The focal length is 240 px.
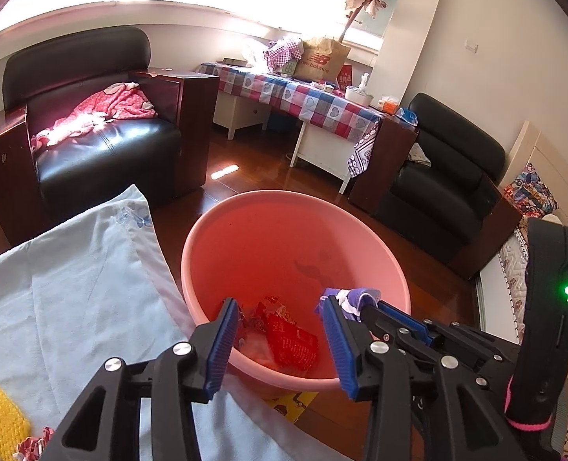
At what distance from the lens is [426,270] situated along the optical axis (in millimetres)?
1083

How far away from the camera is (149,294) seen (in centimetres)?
17.9

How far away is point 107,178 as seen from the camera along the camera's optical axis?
60.6cm

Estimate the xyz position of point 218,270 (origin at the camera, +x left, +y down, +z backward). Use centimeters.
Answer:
(7.6, 4.6, -27.4)

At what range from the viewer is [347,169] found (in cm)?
132.5

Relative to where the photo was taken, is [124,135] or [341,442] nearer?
[341,442]

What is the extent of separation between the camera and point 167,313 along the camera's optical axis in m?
0.170

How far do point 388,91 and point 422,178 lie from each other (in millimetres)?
776

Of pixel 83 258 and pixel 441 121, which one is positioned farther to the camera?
pixel 441 121

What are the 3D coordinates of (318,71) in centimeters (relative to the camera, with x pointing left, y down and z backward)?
(-23.4, -107.5, -135.6)

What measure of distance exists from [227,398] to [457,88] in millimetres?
2021

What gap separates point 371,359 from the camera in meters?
0.071

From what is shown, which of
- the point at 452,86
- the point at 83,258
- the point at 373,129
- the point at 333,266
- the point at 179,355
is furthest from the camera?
the point at 452,86

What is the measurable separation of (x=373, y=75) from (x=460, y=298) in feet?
5.042

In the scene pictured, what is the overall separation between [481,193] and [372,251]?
4.461 ft

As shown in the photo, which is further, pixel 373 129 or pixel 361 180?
pixel 361 180

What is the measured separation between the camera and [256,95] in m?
1.318

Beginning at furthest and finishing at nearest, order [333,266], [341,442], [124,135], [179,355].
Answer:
1. [124,135]
2. [341,442]
3. [333,266]
4. [179,355]

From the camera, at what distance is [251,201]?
10.63 inches

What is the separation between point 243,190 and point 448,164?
1263 mm

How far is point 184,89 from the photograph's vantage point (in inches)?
27.13

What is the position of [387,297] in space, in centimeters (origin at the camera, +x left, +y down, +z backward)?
(-11.4, 7.3, -24.1)

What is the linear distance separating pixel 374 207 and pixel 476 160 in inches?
33.43
